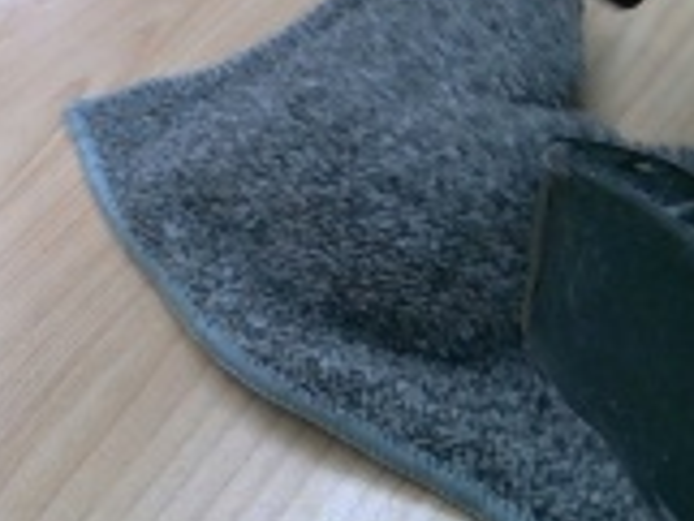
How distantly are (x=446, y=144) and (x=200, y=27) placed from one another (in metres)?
0.142

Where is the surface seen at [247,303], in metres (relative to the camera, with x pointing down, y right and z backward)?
(0.010, -0.023, -0.214)

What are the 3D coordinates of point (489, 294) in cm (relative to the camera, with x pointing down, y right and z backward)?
(0.7, 2.7, -20.3)

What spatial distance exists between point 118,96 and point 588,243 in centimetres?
22.1

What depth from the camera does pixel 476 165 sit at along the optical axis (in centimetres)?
20.5

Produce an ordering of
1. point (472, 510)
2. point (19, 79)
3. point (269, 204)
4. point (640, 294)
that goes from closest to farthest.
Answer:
point (640, 294), point (472, 510), point (269, 204), point (19, 79)

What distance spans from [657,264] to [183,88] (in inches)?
8.78

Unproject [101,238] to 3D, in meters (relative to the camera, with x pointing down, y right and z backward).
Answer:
(-0.006, -0.067, -0.250)

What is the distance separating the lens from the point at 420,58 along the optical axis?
0.240 m

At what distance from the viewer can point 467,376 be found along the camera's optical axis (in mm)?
201

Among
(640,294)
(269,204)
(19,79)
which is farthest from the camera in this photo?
(19,79)

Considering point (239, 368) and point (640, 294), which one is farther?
point (239, 368)

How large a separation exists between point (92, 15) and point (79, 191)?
0.102 metres

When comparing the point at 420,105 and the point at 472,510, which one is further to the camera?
the point at 420,105

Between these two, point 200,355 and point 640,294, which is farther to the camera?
point 200,355

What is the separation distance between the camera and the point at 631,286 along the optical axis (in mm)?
91

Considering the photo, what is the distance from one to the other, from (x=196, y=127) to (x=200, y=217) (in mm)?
39

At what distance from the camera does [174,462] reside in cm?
20.1

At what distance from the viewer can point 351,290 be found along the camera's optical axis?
0.207m

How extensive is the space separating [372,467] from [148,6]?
20.7 centimetres

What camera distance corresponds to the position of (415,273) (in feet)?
0.667

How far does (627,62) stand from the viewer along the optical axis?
0.286m

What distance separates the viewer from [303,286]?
211 millimetres
